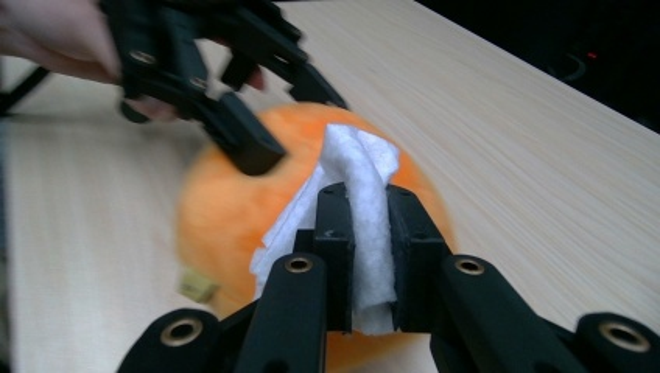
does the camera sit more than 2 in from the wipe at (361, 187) yes
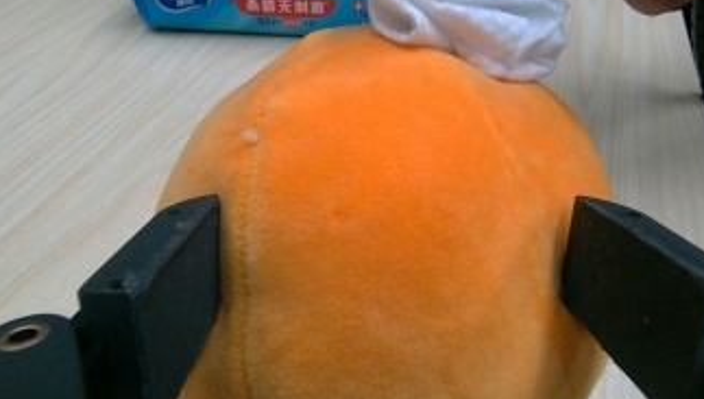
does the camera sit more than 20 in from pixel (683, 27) no
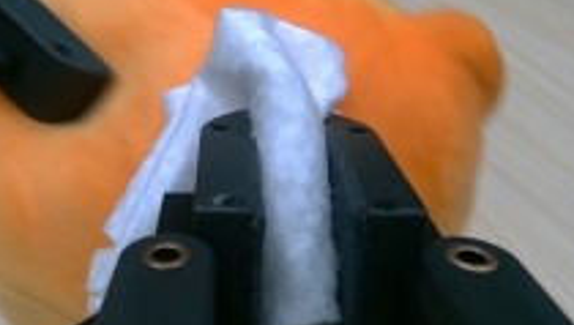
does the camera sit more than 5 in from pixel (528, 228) yes
